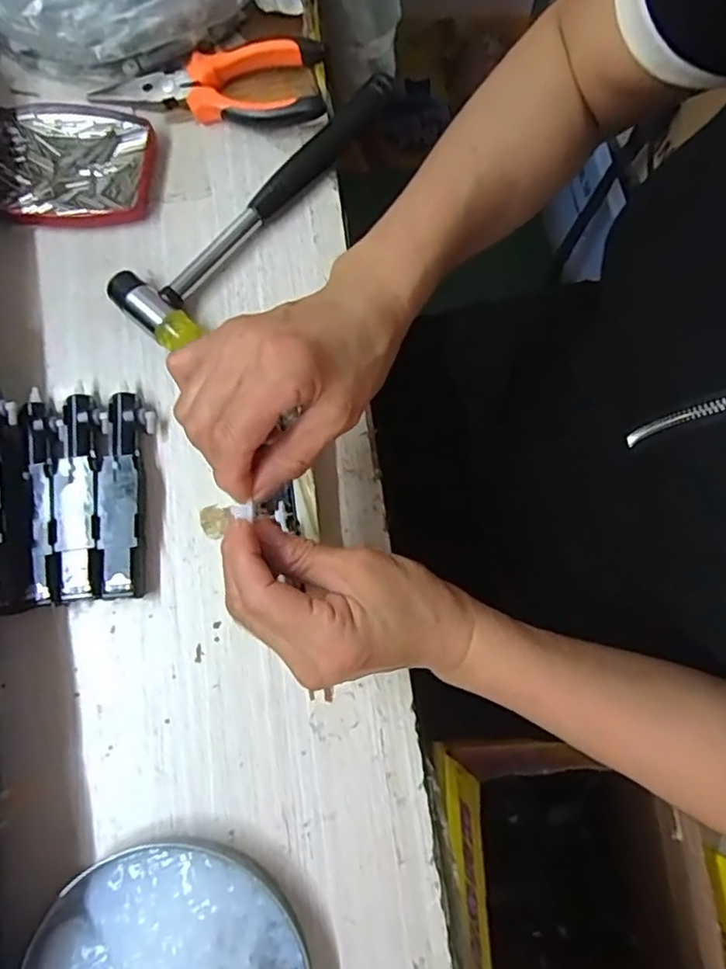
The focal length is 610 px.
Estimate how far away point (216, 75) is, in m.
0.39
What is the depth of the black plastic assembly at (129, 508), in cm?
35.9
